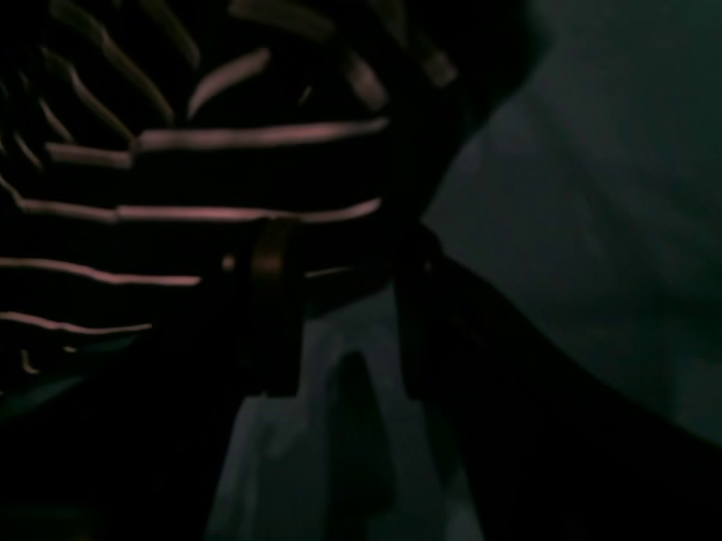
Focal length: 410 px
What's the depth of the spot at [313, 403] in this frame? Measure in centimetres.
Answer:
15 centimetres
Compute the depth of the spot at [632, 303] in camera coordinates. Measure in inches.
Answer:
5 inches
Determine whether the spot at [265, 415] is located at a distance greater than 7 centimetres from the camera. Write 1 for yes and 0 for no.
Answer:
1
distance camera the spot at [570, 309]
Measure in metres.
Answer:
0.13 metres
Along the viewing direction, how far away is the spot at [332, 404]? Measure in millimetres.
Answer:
146 millimetres
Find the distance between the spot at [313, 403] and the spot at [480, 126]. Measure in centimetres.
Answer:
11 centimetres
